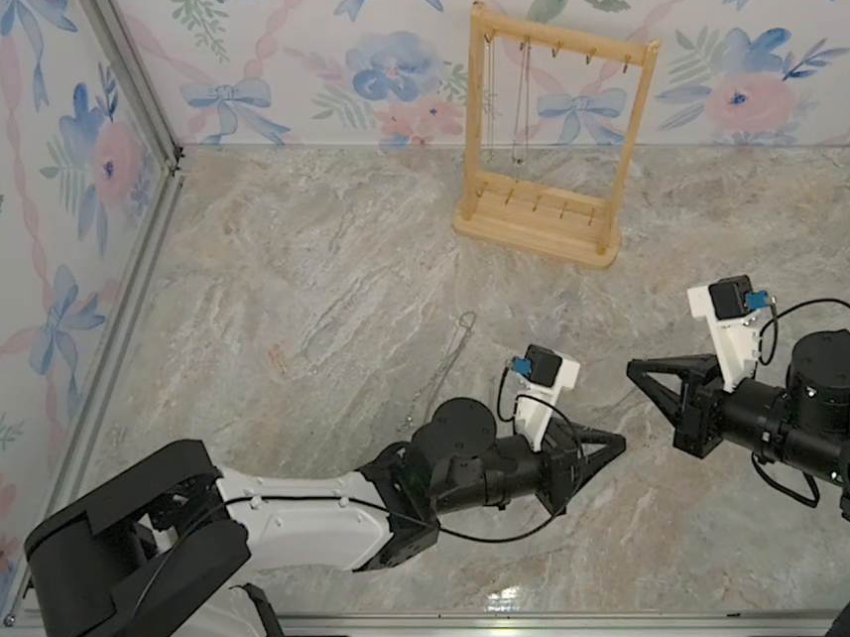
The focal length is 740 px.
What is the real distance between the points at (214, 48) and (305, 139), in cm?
21.3
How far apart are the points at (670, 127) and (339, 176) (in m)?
0.556
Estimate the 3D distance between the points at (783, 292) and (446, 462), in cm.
65.4
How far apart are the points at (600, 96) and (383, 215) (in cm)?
39.4
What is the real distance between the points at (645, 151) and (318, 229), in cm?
54.9
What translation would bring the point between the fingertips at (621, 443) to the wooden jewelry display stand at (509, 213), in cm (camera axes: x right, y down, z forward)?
-10.0, -23.9, 35.4
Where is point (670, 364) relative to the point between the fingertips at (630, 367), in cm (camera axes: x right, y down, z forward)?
2.7, -1.1, -4.4
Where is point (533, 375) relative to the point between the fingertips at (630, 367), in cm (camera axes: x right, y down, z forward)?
-9.3, 0.6, -0.7
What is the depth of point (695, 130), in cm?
125.0
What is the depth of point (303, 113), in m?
1.215
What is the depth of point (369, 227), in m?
1.137
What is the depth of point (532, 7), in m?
1.067
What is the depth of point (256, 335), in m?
1.012
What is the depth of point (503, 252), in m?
1.104
